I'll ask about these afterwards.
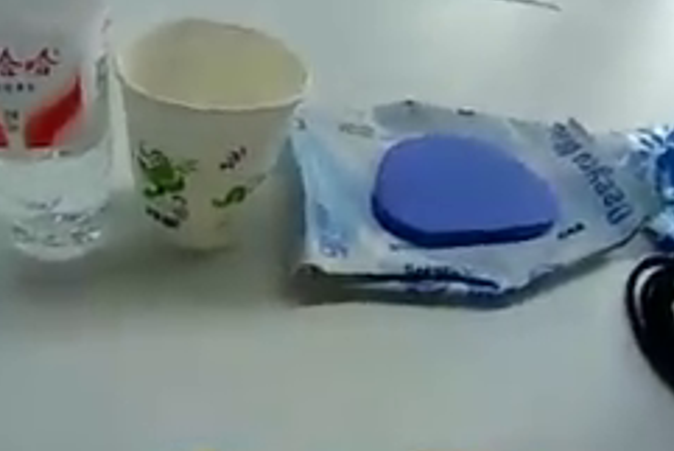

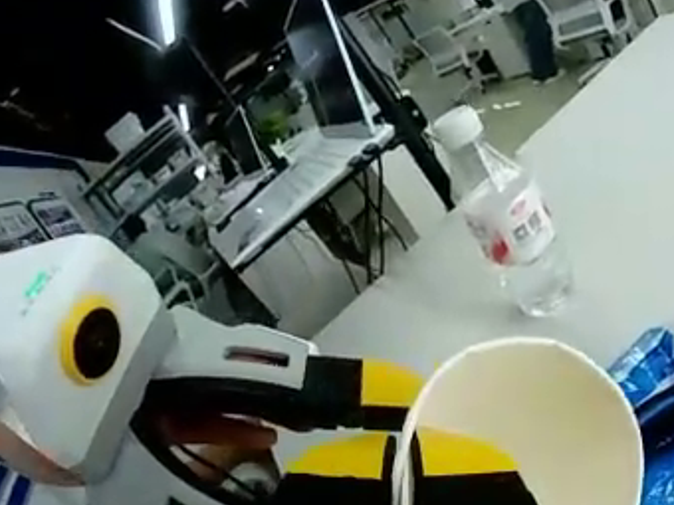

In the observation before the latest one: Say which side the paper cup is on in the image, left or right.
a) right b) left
b
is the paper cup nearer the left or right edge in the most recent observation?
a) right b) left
a
